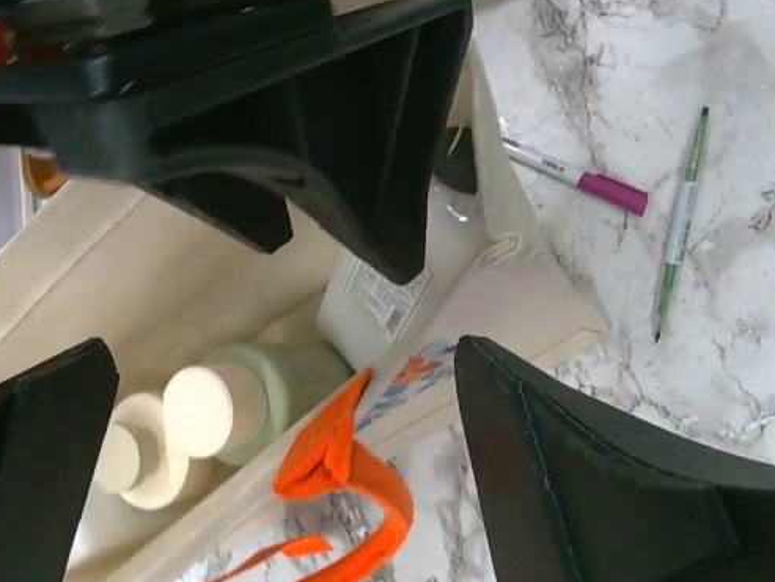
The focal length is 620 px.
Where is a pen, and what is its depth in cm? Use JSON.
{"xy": [679, 227], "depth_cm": 35.1}
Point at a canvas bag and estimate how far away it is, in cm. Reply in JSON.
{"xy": [113, 266], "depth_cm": 28.8}
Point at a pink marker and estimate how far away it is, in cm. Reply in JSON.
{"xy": [617, 192], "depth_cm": 36.9}
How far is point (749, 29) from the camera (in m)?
0.349
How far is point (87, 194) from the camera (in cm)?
24.9
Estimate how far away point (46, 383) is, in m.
0.111
